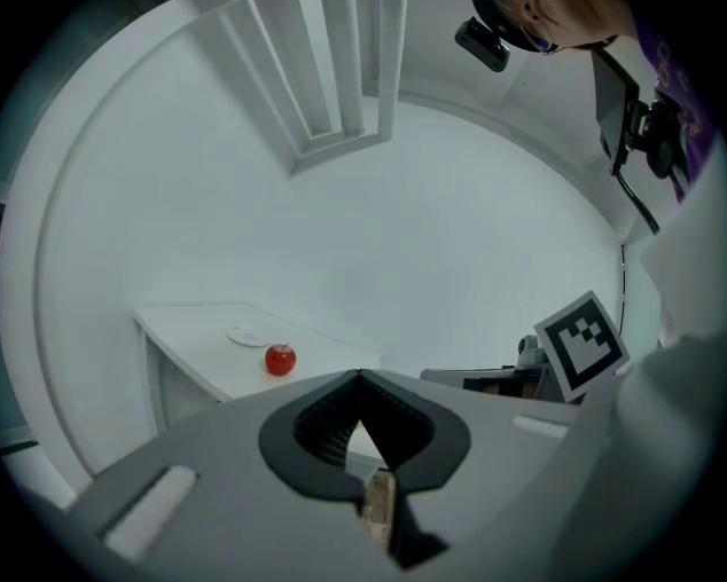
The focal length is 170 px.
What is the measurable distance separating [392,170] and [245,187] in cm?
79.6

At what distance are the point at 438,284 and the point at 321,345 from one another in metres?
0.641

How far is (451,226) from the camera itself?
0.861 m

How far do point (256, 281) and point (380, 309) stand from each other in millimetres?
705

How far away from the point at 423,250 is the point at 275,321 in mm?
835

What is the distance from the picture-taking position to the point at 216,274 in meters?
0.643

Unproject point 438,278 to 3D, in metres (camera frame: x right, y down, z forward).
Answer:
(0.388, -0.062, 0.852)

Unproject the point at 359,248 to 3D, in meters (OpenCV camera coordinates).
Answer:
(-0.021, -0.222, 0.875)

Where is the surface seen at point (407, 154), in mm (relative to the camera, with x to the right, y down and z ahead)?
(274, -854, 892)

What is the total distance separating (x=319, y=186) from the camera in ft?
2.956

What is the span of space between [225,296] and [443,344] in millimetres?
1137

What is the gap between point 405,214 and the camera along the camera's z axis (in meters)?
0.874

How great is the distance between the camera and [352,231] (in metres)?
0.881

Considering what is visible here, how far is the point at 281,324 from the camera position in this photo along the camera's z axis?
78.2 centimetres

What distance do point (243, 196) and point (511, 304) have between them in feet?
5.026

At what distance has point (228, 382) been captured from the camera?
0.287m

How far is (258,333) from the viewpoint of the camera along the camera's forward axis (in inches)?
22.90

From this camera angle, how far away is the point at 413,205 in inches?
34.44
